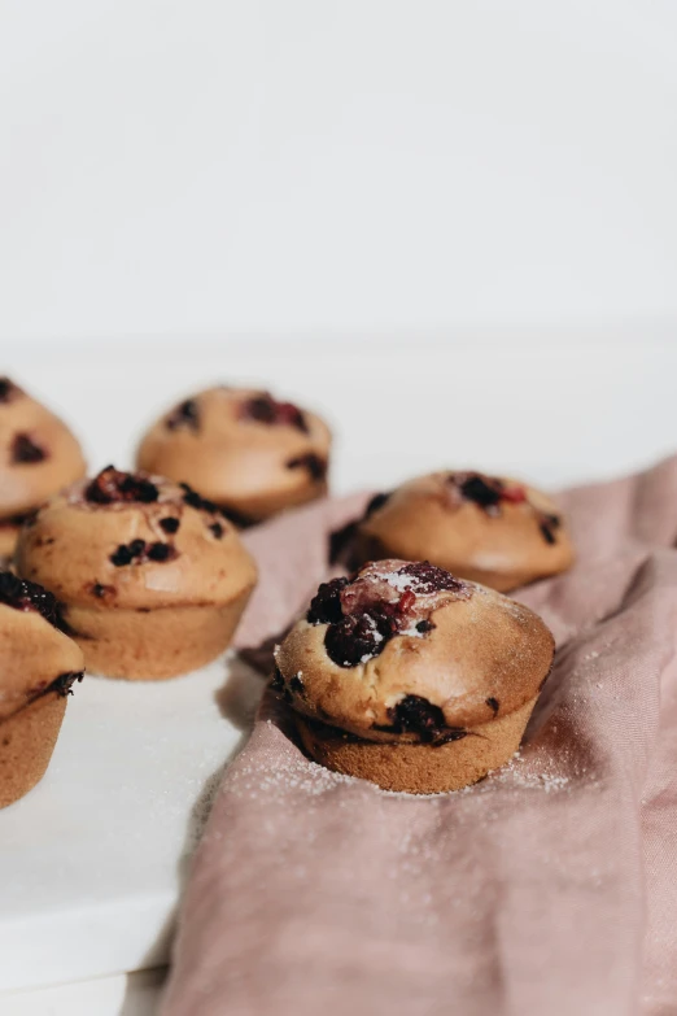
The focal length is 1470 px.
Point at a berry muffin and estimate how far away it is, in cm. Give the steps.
Pixel: (414, 675)
Endpoints: (276, 672), (544, 680)
Size in pixels = √((544 - 276)² + (680 - 672)²) = 268 px
Actual size ≈ 7.1 cm
Depth = focal length × actual size / size in pixels = 1470 × 7.1 / 268 = 38.9 cm
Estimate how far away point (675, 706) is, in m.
0.433
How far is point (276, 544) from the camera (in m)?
0.513
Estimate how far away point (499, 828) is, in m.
0.370
